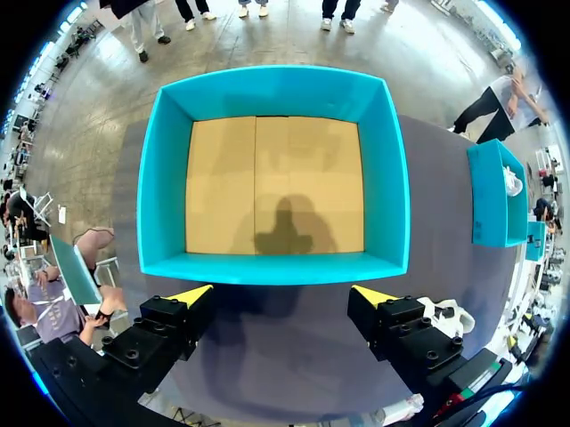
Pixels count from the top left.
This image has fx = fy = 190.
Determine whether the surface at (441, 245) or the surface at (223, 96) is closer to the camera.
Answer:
Between the surface at (223, 96) and the surface at (441, 245), the nearer to the camera turns out to be the surface at (223, 96).
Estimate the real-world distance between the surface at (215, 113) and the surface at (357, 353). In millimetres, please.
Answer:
The distance from the surface at (215, 113) to the surface at (357, 353) is 629 mm.
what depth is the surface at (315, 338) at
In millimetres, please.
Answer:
The distance between the camera and the surface at (315, 338) comes out to 346 mm.
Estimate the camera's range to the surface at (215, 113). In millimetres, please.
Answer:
The depth of the surface at (215, 113) is 320 mm.
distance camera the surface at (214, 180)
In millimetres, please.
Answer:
The distance from the camera to the surface at (214, 180) is 342 mm.
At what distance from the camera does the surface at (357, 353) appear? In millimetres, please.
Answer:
Relative to the camera, the surface at (357, 353) sits at a depth of 346 mm.
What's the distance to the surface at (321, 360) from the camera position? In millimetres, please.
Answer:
In camera coordinates, the surface at (321, 360) has a depth of 346 mm.
